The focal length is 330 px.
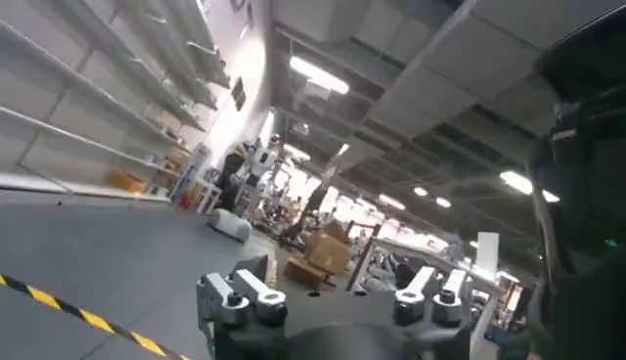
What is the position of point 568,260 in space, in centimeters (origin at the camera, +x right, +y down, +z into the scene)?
(51.0, 15.0, 64.9)

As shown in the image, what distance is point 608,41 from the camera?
1.922ft

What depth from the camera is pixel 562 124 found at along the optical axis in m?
0.638

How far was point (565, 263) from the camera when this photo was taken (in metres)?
0.649

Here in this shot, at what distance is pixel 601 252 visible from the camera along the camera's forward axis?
600 mm

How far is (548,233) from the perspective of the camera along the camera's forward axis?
0.714 meters

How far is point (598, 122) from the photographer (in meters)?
0.584

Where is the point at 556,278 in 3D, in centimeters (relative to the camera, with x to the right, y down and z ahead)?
(48.5, 18.6, 65.0)

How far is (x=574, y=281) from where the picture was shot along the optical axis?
600 millimetres

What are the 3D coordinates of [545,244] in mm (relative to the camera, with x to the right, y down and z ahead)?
(515, 130, 724)

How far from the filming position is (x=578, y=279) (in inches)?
23.35

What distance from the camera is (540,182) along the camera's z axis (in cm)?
76.5
